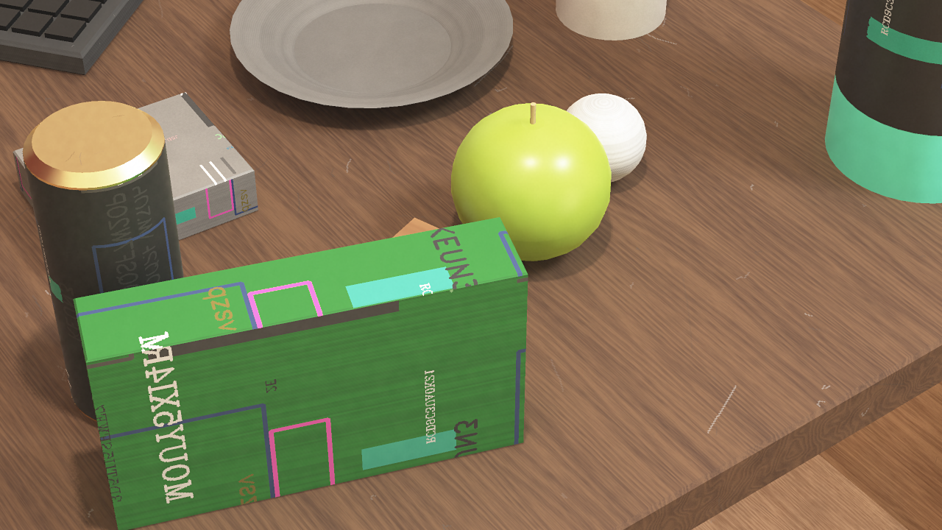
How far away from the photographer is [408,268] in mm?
690

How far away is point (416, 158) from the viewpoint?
35.20 inches

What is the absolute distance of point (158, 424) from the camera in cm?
68.2

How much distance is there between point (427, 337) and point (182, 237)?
19.6 centimetres

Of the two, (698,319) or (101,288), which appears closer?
(101,288)

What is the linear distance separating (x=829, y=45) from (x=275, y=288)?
0.410 metres

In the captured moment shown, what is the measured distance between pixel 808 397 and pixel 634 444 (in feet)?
0.264

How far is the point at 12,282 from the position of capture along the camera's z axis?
825mm

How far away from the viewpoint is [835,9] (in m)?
1.470

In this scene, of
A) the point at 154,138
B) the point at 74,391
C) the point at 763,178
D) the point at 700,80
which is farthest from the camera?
the point at 700,80

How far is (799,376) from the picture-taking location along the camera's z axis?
779 mm

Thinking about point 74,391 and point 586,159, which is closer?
point 74,391

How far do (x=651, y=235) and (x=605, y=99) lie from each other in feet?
0.224

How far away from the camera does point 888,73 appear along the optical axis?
2.728ft

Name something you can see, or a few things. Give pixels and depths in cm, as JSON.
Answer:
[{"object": "can", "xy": [99, 213], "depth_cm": 67.6}]

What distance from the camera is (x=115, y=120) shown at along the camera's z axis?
69.3 centimetres

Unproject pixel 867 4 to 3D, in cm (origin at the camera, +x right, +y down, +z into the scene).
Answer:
(18.0, -11.8, 82.5)

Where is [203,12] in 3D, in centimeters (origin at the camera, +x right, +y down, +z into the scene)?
(-14.6, -13.7, 99.2)
